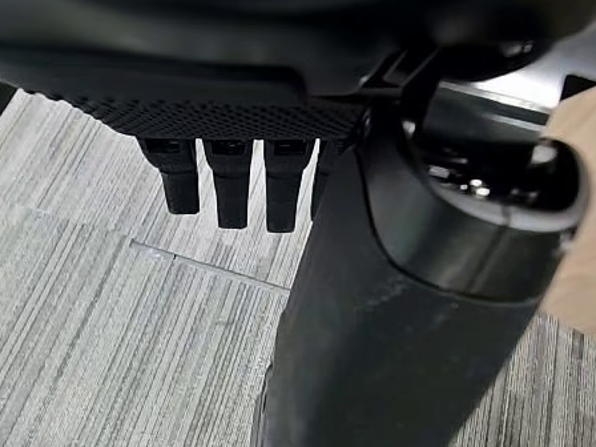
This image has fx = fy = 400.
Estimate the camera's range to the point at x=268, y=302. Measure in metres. 0.596
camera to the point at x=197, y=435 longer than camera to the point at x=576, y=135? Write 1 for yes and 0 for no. 1
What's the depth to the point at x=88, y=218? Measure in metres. 0.619
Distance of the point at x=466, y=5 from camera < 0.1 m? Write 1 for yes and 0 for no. 1
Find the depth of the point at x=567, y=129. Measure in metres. 0.356
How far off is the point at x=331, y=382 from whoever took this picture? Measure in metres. 0.075
